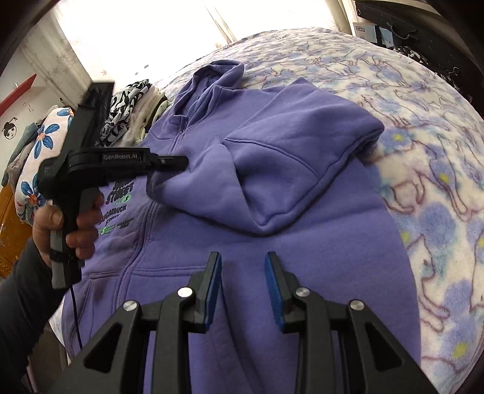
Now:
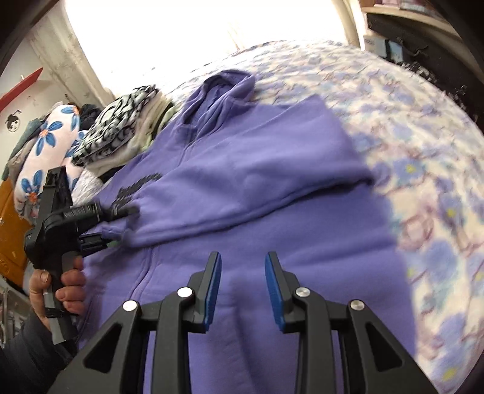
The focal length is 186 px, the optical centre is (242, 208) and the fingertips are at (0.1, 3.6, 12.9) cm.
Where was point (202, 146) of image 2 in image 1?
[193, 132]
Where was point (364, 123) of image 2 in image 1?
[350, 99]
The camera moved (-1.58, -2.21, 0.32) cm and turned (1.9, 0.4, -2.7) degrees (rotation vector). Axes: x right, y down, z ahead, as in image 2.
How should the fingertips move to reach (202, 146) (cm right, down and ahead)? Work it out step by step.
Same point in image 1: (193, 132)
Lens distortion: small
Corrected for the turn = (193, 132) rotated by (-1.9, -0.4, 2.7) degrees = (196, 137)
Parallax in y = 137 − 146 = -9 px, too small to triangulate
Depth ≈ 31.9 cm
Right of the camera ≈ -7.3 cm
Down from the camera ≈ -11.4 cm
Offset = (right, down, depth) − fingertips = (-7.3, -11.4, 31.9) − (0.1, 3.6, 12.9) = (-7.4, -15.0, 19.0) cm
If I closed now, would that point be between the fingertips? no
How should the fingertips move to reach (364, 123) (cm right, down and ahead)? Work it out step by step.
Same point in image 1: (350, 99)
Lens distortion: too large to triangulate
Depth ≈ 22.0 cm
Right of the camera ≈ 18.9 cm
Down from the camera ≈ -13.2 cm
Offset = (right, down, depth) − fingertips = (18.9, -13.2, 22.0) − (0.1, 3.6, 12.9) = (18.8, -16.8, 9.1) cm
If I closed now, would that point be between the fingertips? no
